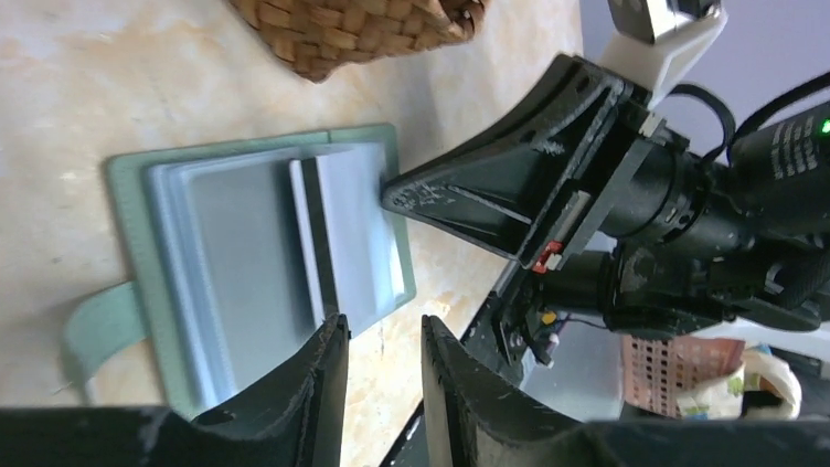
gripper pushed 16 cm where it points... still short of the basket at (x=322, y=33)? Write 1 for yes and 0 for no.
0

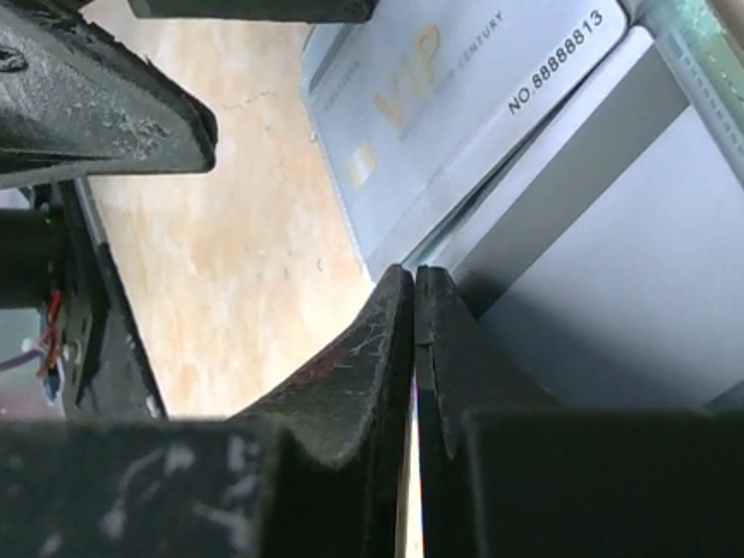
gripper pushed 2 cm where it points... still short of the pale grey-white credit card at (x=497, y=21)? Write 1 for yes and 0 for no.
1

